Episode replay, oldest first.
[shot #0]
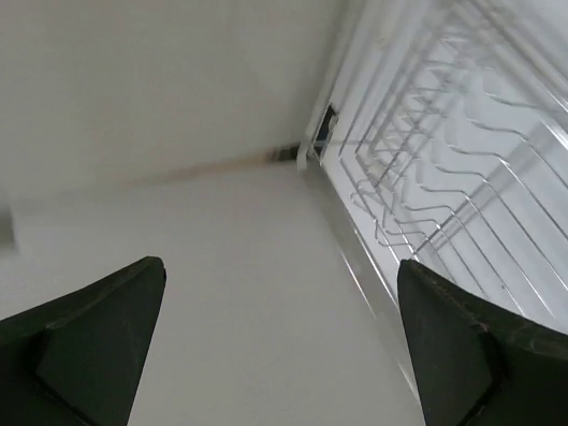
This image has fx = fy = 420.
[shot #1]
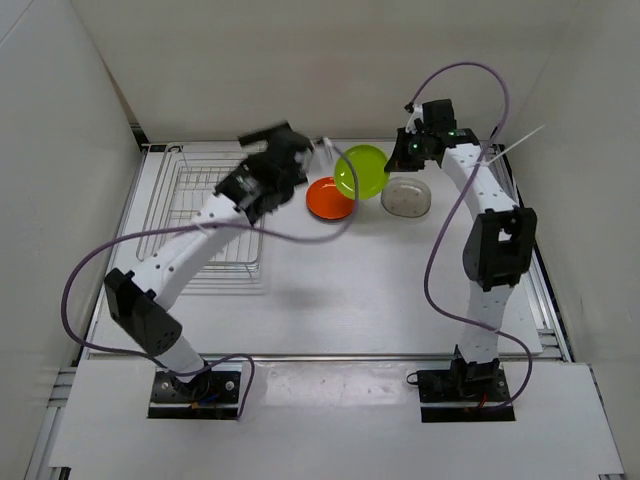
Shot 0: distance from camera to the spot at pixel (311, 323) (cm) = 64.0
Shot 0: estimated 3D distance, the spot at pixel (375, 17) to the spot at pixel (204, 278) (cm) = 43.4
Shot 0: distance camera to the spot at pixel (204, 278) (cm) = 63.7
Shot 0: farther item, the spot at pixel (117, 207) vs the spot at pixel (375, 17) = spot at pixel (117, 207)
